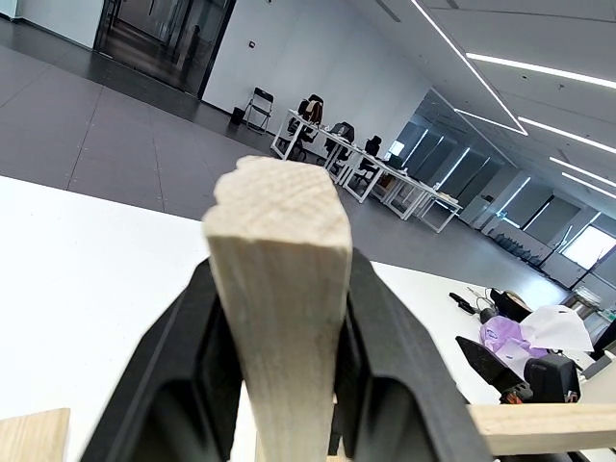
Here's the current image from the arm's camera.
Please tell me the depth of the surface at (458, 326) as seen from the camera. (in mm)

677 millimetres

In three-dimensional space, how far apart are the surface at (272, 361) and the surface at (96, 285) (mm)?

293 millimetres

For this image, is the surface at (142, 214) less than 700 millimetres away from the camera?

yes

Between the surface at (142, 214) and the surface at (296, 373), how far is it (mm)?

424 millimetres

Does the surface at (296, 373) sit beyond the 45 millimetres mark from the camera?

yes

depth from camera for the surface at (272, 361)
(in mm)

67 millimetres

